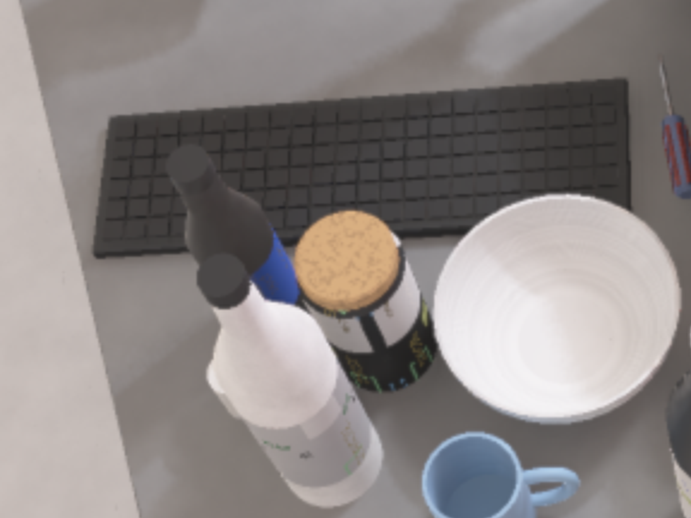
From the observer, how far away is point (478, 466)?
1.357m

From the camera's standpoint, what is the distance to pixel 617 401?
1.314 m

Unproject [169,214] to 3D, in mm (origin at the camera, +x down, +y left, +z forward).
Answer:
(-36, 141, 1525)

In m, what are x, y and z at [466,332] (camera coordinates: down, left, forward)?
(0.055, -0.091, 1.404)

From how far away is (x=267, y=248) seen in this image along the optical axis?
136.2 cm

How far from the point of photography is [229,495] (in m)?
1.414

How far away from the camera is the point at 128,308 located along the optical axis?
1.511 metres

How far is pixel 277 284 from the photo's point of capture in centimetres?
139.6

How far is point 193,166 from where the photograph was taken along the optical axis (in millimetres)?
1279

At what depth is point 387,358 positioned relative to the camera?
1370 millimetres
